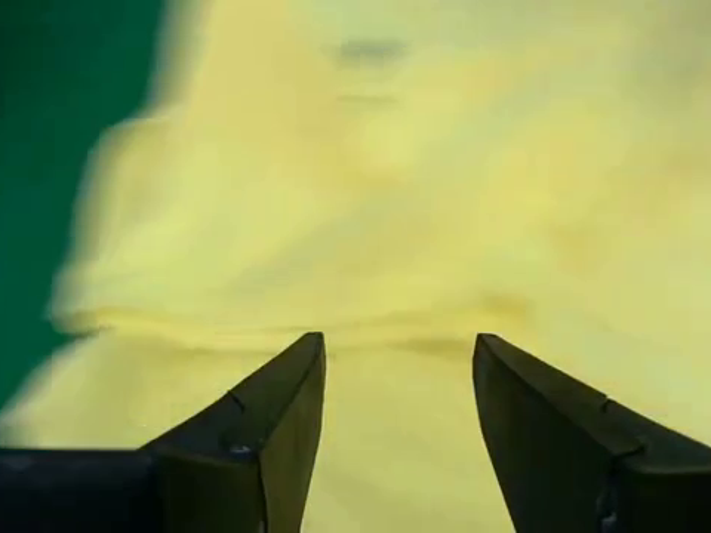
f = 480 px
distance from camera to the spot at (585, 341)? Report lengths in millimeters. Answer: 199
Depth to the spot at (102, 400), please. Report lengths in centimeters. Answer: 23.3
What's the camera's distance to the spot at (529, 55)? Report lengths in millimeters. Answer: 221
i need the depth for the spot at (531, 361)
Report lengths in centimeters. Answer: 8.9
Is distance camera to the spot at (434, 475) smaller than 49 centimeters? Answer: Yes.
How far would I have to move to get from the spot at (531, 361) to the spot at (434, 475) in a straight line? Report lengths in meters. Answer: 0.132
